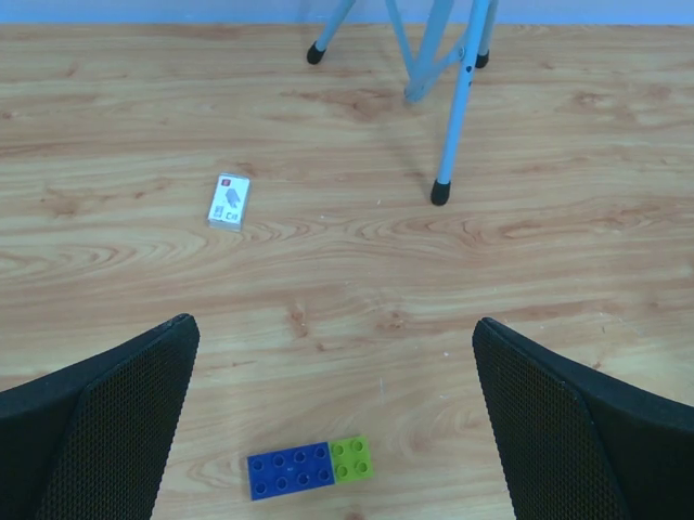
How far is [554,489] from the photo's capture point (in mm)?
94

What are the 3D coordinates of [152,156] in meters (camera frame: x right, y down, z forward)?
(-0.209, -0.111, 0.495)

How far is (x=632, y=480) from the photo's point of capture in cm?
7.0

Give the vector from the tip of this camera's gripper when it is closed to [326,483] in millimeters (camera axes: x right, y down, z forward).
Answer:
(-11, 151, 204)

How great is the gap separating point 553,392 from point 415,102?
53.7 cm

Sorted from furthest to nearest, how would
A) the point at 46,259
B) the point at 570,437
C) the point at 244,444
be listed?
1. the point at 46,259
2. the point at 244,444
3. the point at 570,437

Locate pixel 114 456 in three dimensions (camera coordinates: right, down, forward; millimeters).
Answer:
(-48, 40, 93)

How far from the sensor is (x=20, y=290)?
0.409 m

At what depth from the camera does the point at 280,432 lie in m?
0.384

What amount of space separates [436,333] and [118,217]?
33.0cm

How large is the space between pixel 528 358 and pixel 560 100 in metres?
0.611

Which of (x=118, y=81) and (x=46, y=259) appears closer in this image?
(x=46, y=259)

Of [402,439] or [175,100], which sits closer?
[402,439]

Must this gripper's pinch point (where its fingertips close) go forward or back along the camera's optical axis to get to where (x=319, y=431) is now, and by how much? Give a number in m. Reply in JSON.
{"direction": "forward", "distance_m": 0.239}

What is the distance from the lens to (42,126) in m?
0.495

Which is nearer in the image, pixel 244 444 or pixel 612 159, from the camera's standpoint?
pixel 244 444

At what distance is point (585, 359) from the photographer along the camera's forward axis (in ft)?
1.476

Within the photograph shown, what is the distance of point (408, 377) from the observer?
42.0 centimetres

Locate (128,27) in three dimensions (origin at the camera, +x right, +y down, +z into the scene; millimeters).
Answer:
(-276, -293, 581)

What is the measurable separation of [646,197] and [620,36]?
304 millimetres

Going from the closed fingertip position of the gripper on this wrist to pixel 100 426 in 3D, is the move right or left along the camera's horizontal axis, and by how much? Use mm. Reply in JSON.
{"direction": "left", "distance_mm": 43}

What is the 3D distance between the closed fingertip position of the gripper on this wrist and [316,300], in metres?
0.295

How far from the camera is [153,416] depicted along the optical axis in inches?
4.45

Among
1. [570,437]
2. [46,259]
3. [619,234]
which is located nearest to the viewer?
[570,437]

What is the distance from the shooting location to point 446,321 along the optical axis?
0.450m

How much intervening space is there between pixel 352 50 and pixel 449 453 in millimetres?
496

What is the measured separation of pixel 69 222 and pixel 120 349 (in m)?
0.407
